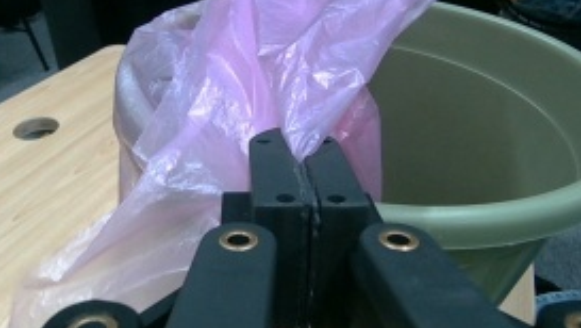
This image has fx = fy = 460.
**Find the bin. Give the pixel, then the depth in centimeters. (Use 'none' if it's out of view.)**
537,148, 22.9 cm

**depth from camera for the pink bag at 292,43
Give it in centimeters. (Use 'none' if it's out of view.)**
15.2

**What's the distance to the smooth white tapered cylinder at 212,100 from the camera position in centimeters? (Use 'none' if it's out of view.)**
none

